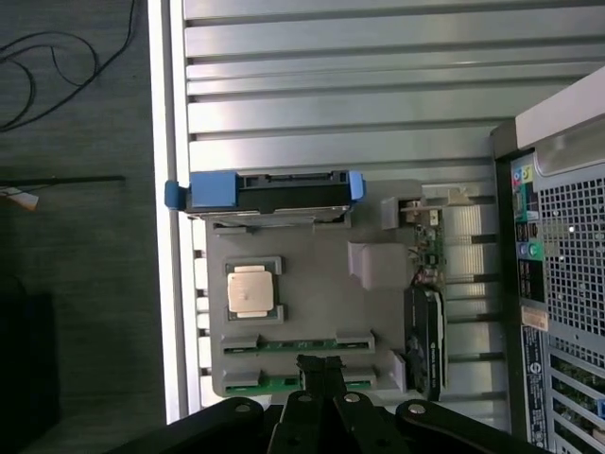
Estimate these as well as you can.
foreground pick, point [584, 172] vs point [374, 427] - Point [374, 427].
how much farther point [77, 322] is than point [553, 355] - 34.8 inches.
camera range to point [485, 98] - 14.9 inches.
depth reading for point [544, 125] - 11.2 inches.
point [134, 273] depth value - 48.2 inches.
